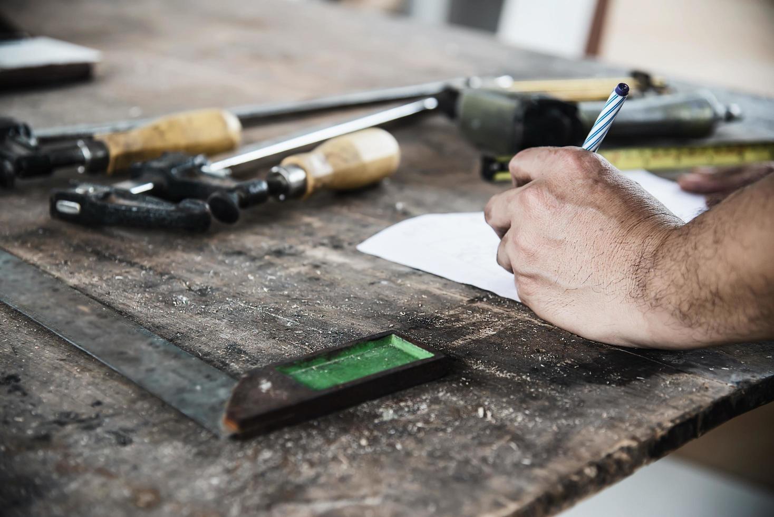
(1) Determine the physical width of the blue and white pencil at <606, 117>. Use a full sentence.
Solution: The real-world width of the blue and white pencil at <606, 117> is close to 0.008 m.
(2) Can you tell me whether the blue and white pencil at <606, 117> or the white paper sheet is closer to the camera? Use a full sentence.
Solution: Between the blue and white pencil at <606, 117> and the white paper sheet, the one that comes first in depth is the blue and white pencil.
